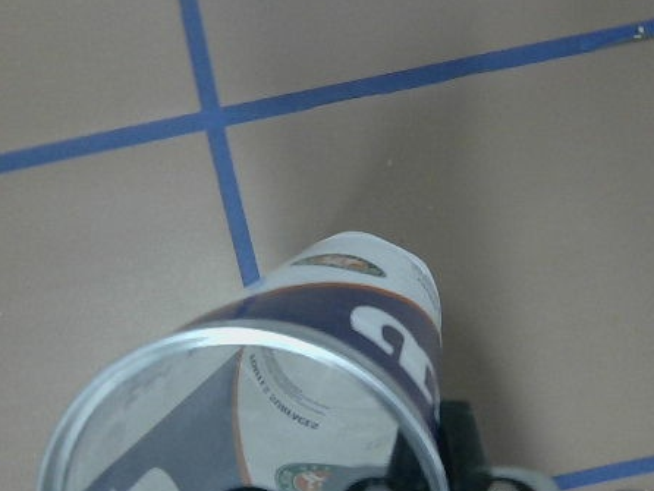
What's the depth of the surface at column 590, row 472 in this frame? Roughly is fine. -> 15 inches
What's the z-distance of the surface at column 503, row 81 from the camera? Roughly is fine. -> 14 inches
Work out how far the surface at column 427, row 421 is from the camera's viewpoint. Roughly is fine. -> 6 inches
Which of these two is further from the camera: the surface at column 210, row 49, the surface at column 314, row 472? -> the surface at column 210, row 49
please estimate depth for the surface at column 357, row 226
Roughly is fine. -> 14 inches
